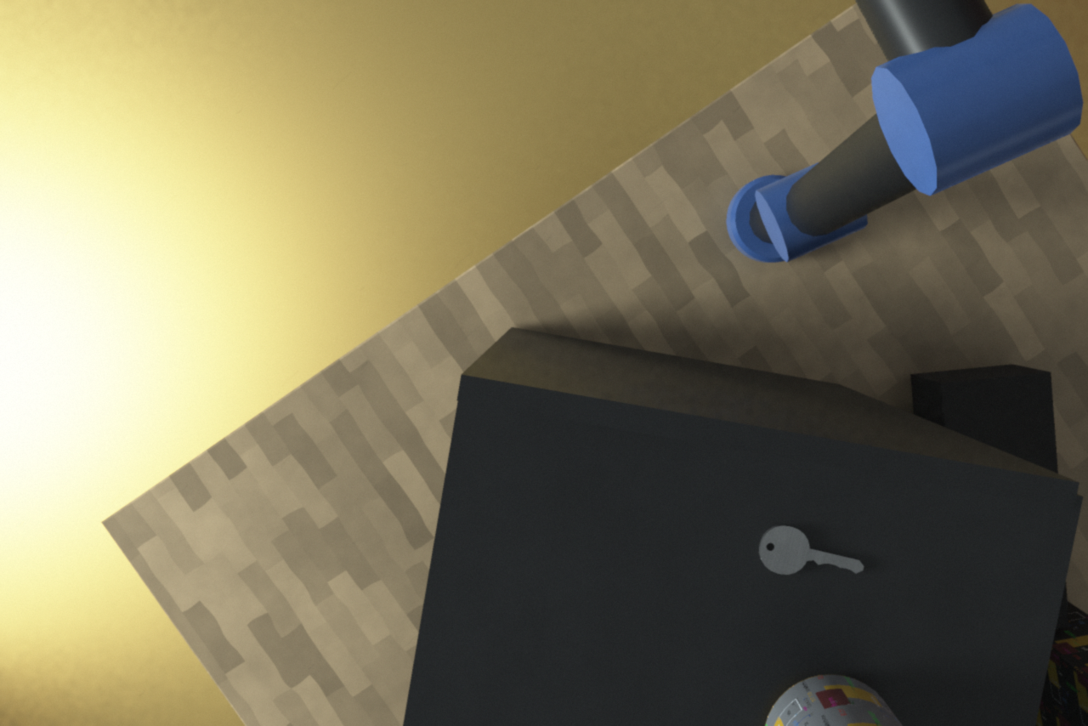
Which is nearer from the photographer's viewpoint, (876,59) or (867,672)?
(867,672)

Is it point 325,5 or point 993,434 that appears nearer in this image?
point 993,434

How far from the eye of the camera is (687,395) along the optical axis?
2.339 feet

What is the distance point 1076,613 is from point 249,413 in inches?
51.58

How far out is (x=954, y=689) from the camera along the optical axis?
613 mm

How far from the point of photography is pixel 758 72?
3.670 feet

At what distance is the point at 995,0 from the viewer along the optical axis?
1919mm

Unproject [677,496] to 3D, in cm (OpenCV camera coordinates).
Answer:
(6.6, 6.6, 60.8)

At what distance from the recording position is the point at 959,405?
1045mm

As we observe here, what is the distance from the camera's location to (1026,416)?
104.4 cm

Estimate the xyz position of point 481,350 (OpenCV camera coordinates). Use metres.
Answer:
(-0.058, -0.011, 1.142)

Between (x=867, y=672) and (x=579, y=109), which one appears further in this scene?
(x=579, y=109)

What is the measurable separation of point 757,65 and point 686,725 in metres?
1.49

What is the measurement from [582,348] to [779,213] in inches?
7.83

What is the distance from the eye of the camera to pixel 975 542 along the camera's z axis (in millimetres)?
607

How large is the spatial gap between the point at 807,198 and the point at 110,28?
1.49 metres

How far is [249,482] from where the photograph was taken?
1.16 meters

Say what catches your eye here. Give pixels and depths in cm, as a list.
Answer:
- key (797, 552): 60.6 cm
